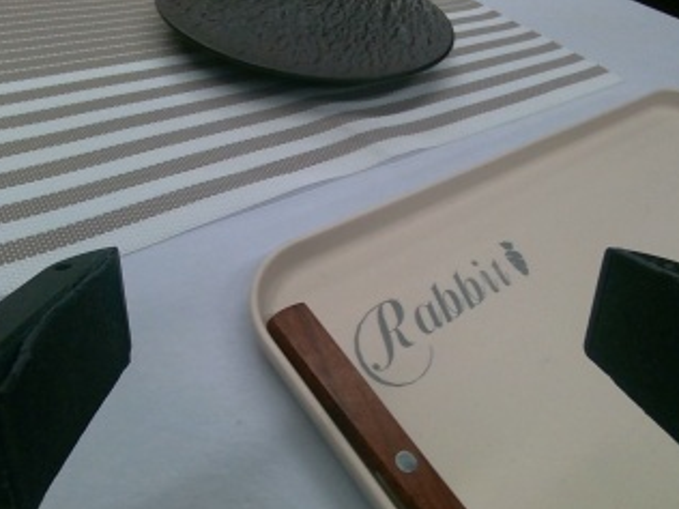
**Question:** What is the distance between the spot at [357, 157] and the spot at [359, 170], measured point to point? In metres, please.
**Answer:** 0.011m

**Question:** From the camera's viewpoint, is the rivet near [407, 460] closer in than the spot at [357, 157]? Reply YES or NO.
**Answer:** YES

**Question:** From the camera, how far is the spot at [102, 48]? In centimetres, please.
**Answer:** 28.4cm

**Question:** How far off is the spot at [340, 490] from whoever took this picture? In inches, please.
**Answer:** 5.4in

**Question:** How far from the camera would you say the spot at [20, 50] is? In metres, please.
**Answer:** 0.266m

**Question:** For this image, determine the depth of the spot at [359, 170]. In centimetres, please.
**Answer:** 24.5cm

